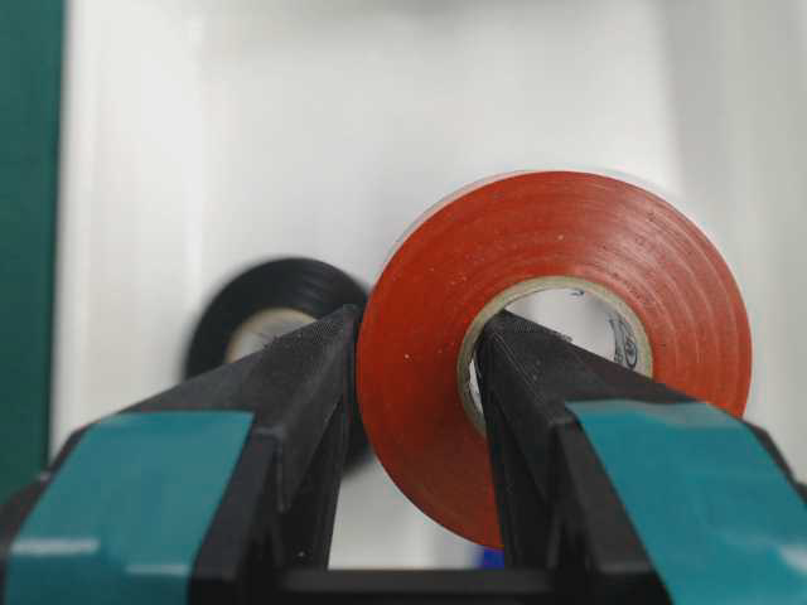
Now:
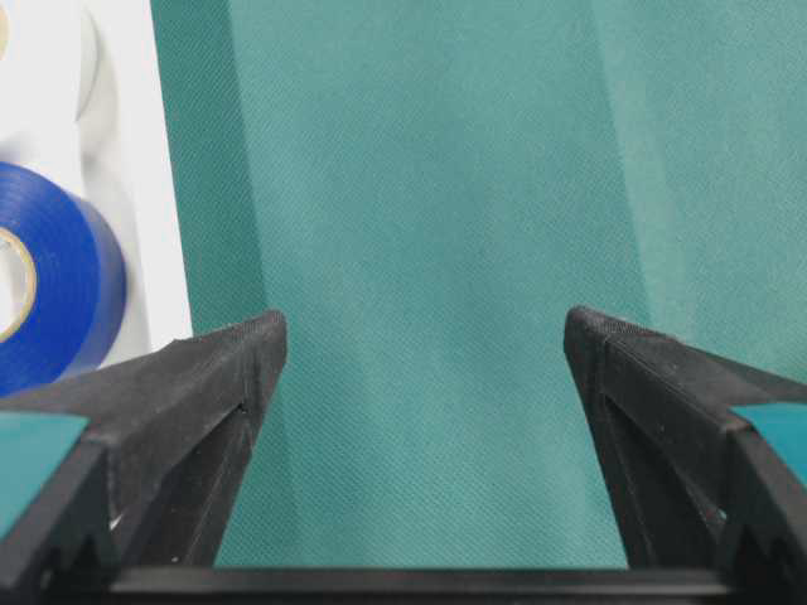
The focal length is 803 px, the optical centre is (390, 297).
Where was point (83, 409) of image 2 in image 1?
on the gripper
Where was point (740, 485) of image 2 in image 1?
on the gripper
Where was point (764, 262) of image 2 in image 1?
out of view
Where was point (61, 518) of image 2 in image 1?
on the gripper
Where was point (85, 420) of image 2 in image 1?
on the gripper
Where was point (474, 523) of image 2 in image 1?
out of view
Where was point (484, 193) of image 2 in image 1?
out of view
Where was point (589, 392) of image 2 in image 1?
on the gripper
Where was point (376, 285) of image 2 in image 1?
out of view
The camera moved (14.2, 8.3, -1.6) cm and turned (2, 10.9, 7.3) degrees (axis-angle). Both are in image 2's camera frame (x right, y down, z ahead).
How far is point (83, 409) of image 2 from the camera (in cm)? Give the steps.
In image 1: it moves with the camera, so can't triangulate
Depth ≈ 10.4 cm
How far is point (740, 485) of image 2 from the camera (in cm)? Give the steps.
In image 1: it moves with the camera, so can't triangulate
Depth ≈ 9.0 cm
